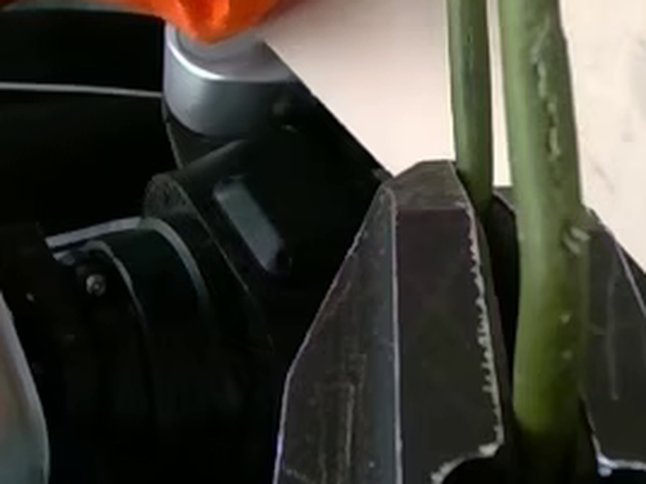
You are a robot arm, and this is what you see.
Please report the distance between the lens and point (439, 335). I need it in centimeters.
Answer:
6.5 cm, roughly.
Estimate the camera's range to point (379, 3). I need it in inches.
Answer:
Roughly 6.4 in from the viewpoint.
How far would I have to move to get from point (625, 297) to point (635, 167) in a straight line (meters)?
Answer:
Best guess: 0.061 m.
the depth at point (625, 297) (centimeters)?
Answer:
Roughly 7.0 cm from the viewpoint.
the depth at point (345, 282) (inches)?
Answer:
Depth: 2.8 in.
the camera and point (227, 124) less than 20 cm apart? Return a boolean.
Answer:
False
